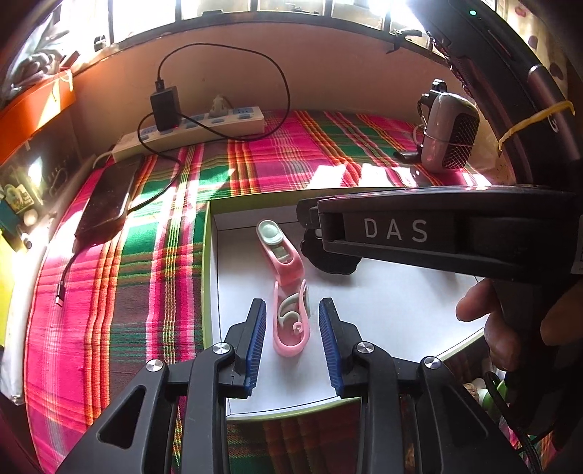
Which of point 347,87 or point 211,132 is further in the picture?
point 347,87

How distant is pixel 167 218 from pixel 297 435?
210 millimetres

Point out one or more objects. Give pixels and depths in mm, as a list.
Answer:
- disc (328, 261): 160 mm
- pale green cap (271, 233): 158 mm

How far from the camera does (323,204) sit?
0.245 ft

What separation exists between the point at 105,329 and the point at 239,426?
0.408 ft

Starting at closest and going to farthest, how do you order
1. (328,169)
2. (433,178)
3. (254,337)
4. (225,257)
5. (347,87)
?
(254,337)
(225,257)
(328,169)
(433,178)
(347,87)

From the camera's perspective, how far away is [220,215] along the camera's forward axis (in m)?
0.172

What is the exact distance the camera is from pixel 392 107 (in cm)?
42.7

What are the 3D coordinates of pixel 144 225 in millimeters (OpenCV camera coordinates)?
(-147, -23, 189)

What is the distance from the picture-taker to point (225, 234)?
0.599ft

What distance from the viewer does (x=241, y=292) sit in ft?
0.502

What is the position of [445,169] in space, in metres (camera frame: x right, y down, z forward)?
(0.238, -0.121, 0.272)

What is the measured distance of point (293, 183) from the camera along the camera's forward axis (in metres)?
0.236

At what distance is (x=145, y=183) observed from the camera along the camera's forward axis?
232 mm

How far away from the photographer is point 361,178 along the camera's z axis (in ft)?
0.824

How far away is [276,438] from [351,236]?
12.2cm

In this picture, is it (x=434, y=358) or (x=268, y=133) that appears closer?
(x=434, y=358)

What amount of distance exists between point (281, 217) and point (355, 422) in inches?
6.44
